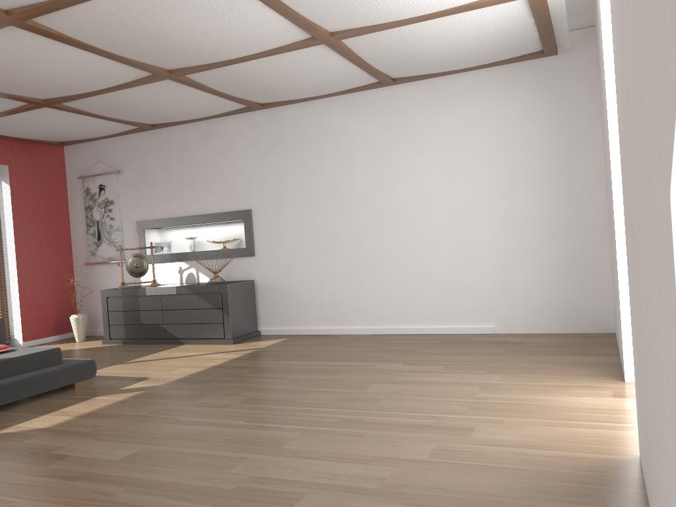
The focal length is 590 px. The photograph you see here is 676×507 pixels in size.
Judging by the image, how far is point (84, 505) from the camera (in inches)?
88.1

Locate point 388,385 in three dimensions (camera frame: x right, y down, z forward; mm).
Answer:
(323, 843, 3748)

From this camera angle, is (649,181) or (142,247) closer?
(649,181)

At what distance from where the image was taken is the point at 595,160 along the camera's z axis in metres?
4.97

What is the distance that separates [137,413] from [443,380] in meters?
1.90

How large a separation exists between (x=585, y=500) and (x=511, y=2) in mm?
3020

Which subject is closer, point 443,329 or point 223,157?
point 443,329

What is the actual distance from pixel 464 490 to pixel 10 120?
5.52 metres

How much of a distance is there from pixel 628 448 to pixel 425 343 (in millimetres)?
2755

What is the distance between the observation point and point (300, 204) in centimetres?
612

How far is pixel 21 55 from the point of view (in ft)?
12.9

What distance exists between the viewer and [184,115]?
5932 mm

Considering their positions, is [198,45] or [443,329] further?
[443,329]

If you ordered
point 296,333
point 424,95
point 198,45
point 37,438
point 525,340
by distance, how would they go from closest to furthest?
point 37,438, point 198,45, point 525,340, point 424,95, point 296,333

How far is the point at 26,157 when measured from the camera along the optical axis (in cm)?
693

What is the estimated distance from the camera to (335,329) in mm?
6000

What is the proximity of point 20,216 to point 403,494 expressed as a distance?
6.26 m

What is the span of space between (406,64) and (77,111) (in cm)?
315

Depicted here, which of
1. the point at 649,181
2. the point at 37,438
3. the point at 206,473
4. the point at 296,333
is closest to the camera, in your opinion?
the point at 649,181

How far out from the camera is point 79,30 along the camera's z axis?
143 inches

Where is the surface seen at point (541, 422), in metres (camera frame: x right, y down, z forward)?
(0.98, 0.81, 2.81)

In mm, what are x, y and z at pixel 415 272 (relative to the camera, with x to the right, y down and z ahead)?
(749, 188, 5654)

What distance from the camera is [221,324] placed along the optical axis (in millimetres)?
5908
